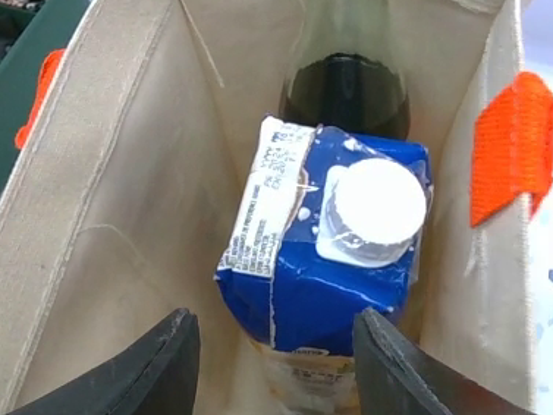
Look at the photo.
Need the closer of the cola bottle near [346, 27] and the blue Fontana carton near [324, 245] to the camera.
[A] the cola bottle
[B] the blue Fontana carton
B
What's the depth to pixel [338, 349]?
[A] 12.6 cm
[B] 8.1 cm
[C] 19.7 cm
C
Judging by depth only, is pixel [509, 358] nearer to the viewer than pixel [319, 323]?
[A] No
[B] Yes
B
